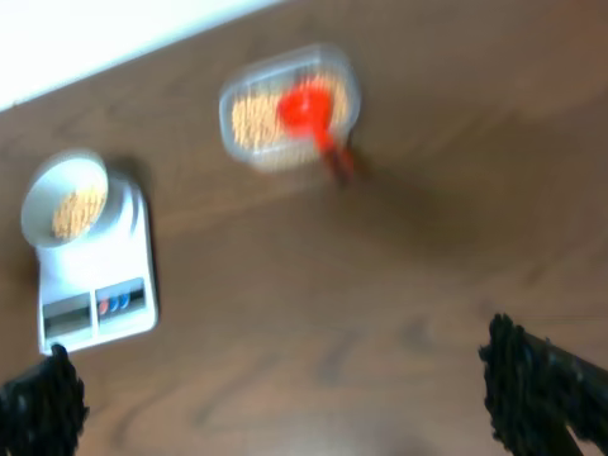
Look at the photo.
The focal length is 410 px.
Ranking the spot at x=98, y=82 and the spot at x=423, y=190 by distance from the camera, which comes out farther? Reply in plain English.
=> From the camera's viewpoint, the farther of the spot at x=98, y=82 and the spot at x=423, y=190 is the spot at x=98, y=82.
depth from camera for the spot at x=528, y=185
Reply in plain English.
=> The spot at x=528, y=185 sits 46.5cm from the camera.
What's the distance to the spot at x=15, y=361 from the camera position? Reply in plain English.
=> From the lens, the spot at x=15, y=361 is about 48.3cm away.
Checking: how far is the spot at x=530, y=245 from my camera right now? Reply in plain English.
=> The spot at x=530, y=245 sits 43.9cm from the camera.
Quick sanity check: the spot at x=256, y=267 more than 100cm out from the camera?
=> No.
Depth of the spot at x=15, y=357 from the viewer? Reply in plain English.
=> From where the picture was taken, the spot at x=15, y=357 is about 48.5cm away.
